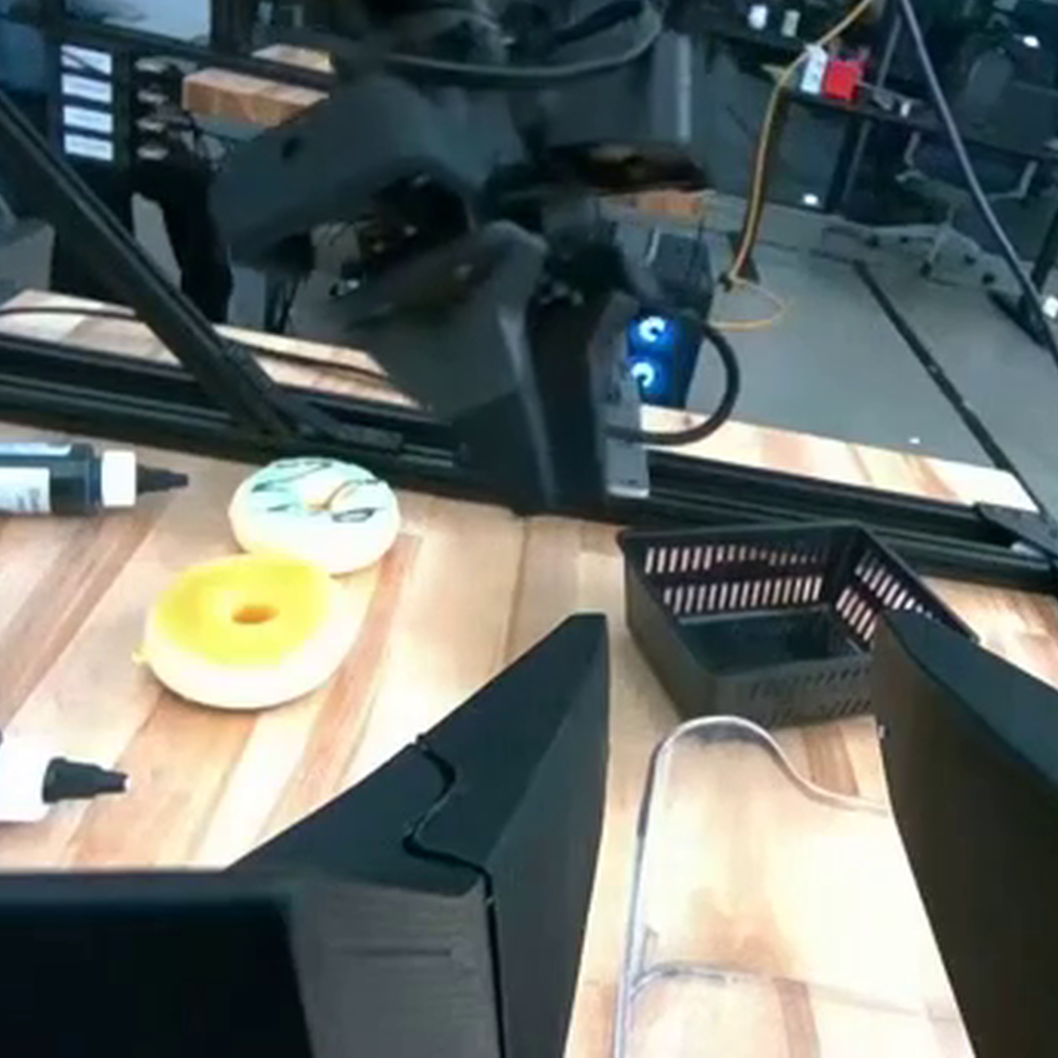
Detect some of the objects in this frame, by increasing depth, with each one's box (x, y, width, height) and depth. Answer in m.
yellow donut toy: [141, 554, 216, 156], 0.416 m
yellow donut toy: [228, 458, 172, 117], 0.498 m
black plastic basket: [618, 523, 354, 203], 0.552 m

